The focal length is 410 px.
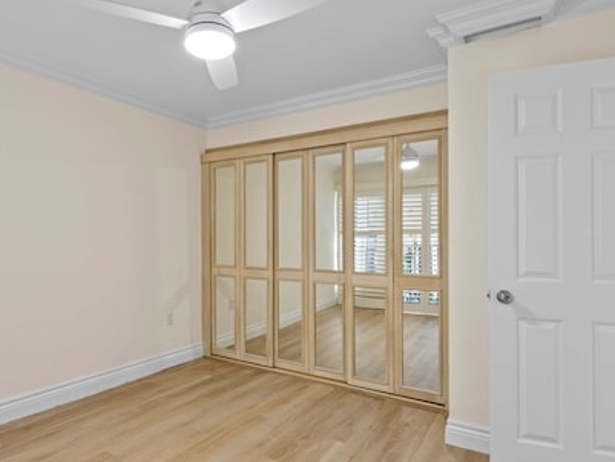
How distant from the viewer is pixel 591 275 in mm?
2185

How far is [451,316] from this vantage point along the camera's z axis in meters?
2.69

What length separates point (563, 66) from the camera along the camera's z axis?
2.26 m

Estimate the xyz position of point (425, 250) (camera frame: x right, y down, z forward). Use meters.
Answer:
(0.88, 0.16, 3.33)

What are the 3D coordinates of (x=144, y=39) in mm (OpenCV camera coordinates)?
(-1042, -1209, 2574)

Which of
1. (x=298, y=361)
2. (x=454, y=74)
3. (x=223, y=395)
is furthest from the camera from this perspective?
(x=298, y=361)

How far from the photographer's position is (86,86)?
3.13 meters

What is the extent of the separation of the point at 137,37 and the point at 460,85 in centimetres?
201

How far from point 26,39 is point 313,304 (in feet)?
9.65

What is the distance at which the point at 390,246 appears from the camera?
3.43 m

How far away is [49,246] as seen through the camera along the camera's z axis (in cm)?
288

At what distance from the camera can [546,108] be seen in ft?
7.44

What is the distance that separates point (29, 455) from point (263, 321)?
7.39 feet

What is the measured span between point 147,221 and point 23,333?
140cm

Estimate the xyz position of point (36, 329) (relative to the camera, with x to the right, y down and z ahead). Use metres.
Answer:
(-1.98, 0.71, 2.76)

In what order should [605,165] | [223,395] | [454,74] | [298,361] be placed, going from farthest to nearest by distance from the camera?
1. [298,361]
2. [223,395]
3. [454,74]
4. [605,165]

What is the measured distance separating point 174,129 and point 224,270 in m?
1.50

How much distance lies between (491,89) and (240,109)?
240cm

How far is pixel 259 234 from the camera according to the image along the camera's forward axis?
13.4ft

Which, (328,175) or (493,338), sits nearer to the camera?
(493,338)

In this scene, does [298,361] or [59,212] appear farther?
[298,361]

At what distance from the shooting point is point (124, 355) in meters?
3.42

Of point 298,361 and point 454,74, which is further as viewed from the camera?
point 298,361
